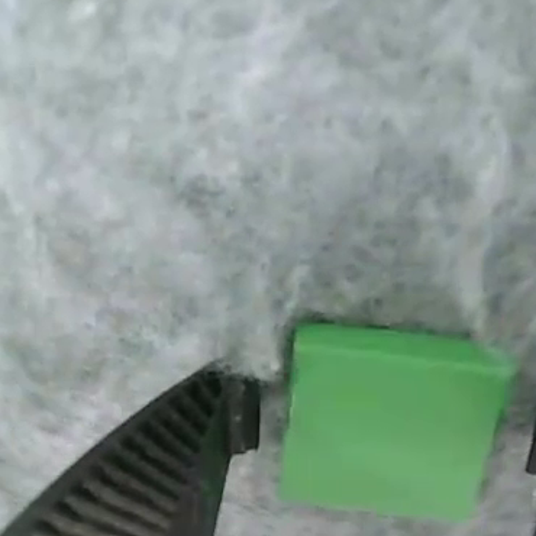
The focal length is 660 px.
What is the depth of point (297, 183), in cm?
9.9
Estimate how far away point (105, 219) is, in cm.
10.5
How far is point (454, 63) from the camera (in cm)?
8.8
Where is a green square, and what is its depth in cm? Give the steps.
Location: (390, 420)
Edge pixels: (287, 410), (494, 433)
Size in pixels = √((494 - 287)² + (433 - 410)²) = 208 px
Physical size ≈ 3.5 cm
Distance from the camera = focal length × physical size / size in pixels = 660 × 3.5 / 208 = 11.1 cm
